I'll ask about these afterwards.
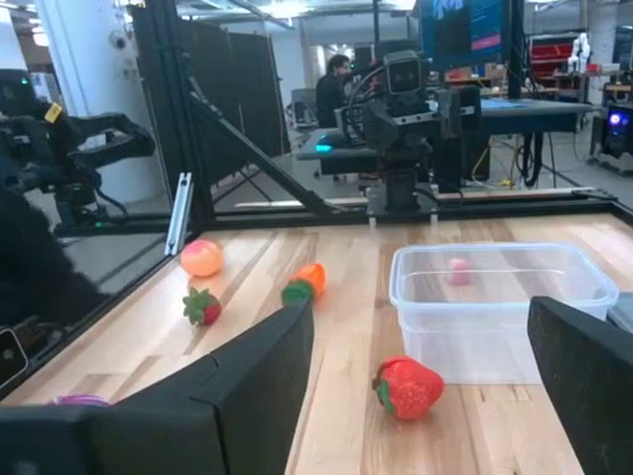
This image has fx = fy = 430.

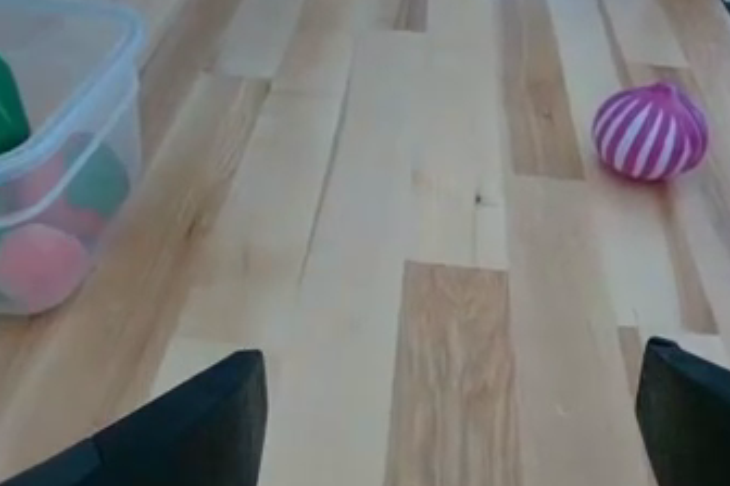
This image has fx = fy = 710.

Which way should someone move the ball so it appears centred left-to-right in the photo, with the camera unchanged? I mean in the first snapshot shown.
Right.

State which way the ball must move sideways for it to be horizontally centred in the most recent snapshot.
Left.

